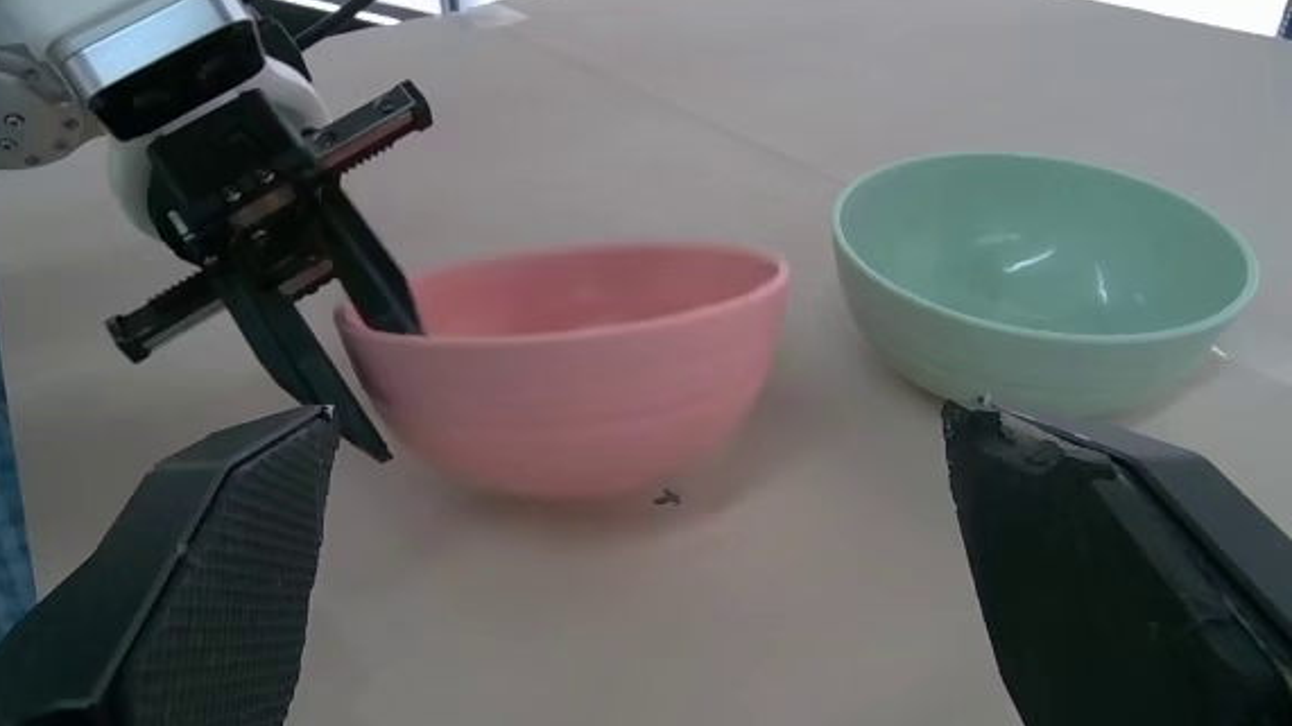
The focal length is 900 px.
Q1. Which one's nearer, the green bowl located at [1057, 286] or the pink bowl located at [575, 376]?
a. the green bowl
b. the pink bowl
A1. b.

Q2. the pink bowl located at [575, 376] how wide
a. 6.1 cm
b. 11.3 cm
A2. b.

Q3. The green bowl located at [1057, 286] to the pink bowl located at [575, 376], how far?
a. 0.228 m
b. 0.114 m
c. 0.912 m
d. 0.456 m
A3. a.

